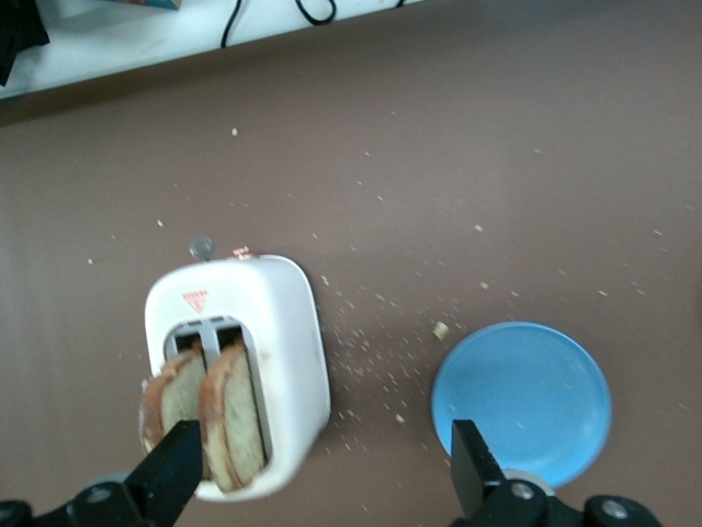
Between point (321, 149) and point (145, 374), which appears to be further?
point (145, 374)

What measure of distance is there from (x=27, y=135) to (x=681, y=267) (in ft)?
2.790

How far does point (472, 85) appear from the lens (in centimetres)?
50.6

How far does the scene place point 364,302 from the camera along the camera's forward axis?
0.530 m

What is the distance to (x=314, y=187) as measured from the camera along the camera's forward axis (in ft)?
1.749

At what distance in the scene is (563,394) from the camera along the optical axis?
494 mm

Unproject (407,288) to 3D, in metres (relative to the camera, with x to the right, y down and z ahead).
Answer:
(0.065, 0.024, 0.523)

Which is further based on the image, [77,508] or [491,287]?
[491,287]

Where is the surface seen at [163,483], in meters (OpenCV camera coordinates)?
(-0.055, 0.062, 0.121)

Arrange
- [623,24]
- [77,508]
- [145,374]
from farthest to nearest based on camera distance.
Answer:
[145,374], [623,24], [77,508]

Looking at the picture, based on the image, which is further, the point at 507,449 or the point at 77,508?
the point at 507,449

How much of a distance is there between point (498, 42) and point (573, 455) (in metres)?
0.492

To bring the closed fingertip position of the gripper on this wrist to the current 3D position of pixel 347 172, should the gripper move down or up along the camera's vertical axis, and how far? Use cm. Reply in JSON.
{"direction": "up", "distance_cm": 18.1}

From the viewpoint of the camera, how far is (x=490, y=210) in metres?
0.508

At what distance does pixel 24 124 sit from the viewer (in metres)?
0.579

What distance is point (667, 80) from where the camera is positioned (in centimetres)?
48.0

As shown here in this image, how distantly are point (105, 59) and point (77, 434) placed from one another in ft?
1.678

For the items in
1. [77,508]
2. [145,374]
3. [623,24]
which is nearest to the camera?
[77,508]

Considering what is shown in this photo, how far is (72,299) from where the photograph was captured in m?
0.578

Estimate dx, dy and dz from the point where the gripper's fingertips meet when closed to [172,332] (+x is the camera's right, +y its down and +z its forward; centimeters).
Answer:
(-15.8, -0.3, 22.8)

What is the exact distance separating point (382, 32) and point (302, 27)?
10.1 cm

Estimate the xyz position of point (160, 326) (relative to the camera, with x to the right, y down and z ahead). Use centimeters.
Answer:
(-17.9, 5.4, 39.0)

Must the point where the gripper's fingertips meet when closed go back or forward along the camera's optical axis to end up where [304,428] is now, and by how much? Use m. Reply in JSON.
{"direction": "forward", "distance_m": 0.247}

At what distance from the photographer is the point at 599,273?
495 millimetres

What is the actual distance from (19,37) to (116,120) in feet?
0.527

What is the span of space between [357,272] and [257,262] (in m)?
0.149

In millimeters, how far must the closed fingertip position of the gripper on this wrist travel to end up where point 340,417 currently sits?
395
